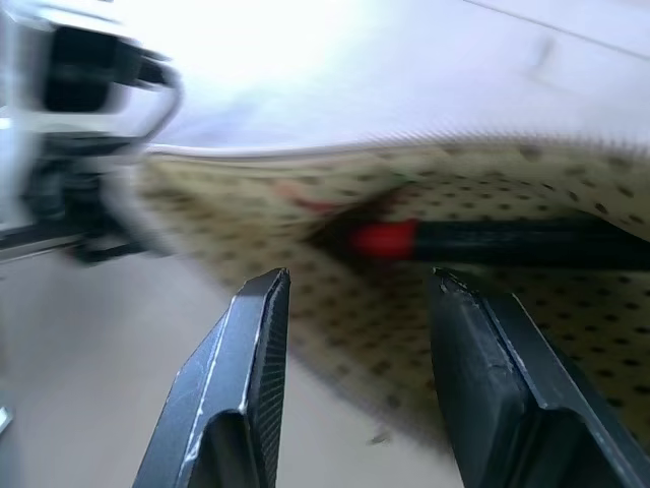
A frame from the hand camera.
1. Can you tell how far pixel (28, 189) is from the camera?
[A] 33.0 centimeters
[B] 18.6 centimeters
[B]
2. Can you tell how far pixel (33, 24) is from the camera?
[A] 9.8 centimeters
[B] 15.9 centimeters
[B]
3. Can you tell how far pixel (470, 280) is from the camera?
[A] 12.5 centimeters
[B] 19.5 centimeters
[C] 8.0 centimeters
[C]
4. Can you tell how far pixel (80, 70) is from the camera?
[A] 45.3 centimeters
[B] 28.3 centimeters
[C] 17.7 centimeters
[C]
